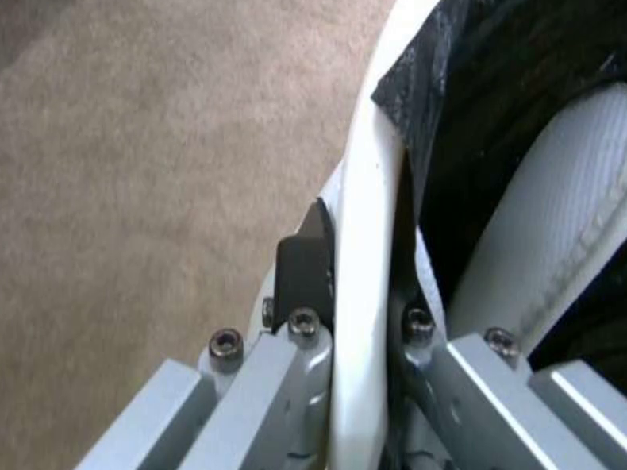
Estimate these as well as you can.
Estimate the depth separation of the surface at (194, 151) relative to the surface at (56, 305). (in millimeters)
125
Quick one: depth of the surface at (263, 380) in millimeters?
74
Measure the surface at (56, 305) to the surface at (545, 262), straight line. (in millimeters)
461
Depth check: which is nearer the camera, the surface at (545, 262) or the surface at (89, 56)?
surface at (545, 262)
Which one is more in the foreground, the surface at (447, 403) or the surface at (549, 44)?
surface at (447, 403)
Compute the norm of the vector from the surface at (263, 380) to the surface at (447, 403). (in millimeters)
39
